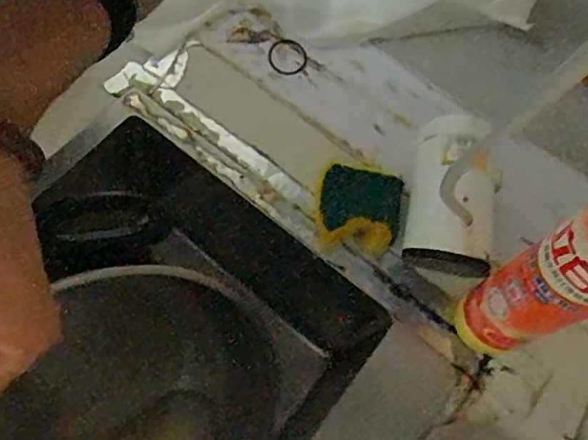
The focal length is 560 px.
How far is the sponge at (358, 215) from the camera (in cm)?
47.6
